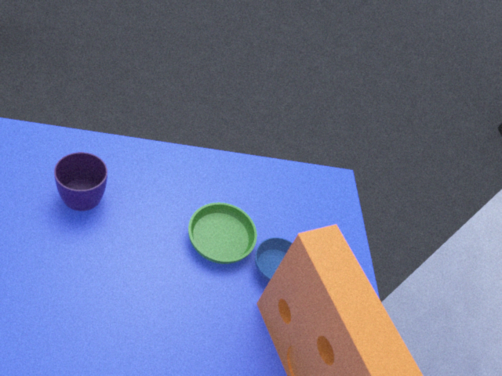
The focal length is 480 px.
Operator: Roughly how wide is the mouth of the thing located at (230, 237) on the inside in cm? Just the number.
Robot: 8.5
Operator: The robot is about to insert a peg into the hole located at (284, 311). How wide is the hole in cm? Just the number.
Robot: 2.8
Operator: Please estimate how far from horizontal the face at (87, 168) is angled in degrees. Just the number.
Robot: 83
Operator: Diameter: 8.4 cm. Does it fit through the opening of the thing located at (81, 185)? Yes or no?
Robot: no
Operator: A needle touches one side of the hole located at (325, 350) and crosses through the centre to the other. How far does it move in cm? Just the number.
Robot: 2.9
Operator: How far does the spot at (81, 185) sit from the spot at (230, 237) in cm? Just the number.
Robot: 20.9
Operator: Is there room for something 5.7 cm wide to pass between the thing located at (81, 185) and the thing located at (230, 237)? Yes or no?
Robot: yes
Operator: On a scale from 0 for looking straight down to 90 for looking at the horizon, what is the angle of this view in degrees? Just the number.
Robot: 41
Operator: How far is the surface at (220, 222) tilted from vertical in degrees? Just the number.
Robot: 90
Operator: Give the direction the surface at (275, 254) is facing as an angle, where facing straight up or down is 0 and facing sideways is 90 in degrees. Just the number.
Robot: 0
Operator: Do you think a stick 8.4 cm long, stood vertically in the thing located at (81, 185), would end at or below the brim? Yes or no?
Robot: no
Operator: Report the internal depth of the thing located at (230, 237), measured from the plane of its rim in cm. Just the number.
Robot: 1.4
